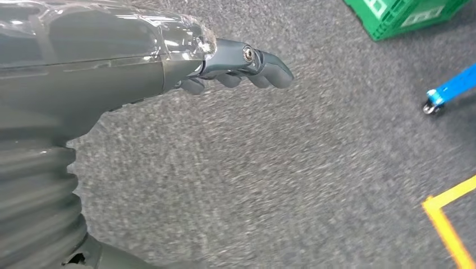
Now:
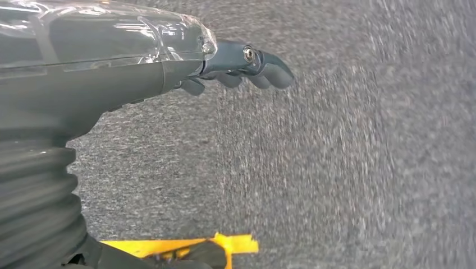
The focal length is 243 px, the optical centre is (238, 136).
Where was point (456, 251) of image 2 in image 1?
out of view
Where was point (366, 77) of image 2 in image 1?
[304, 117]
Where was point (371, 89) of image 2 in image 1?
[308, 128]
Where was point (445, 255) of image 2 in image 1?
out of view
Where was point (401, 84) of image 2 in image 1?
[332, 124]
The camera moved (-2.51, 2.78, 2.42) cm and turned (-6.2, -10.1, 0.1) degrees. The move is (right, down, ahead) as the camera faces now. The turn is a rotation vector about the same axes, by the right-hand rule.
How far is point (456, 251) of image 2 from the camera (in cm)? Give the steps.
Same point in image 1: out of view, so can't triangulate
Depth by eye ≈ 54.0 cm
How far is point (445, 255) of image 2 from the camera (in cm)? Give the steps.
Same point in image 1: out of view, so can't triangulate
Depth by eye ≈ 54.1 cm
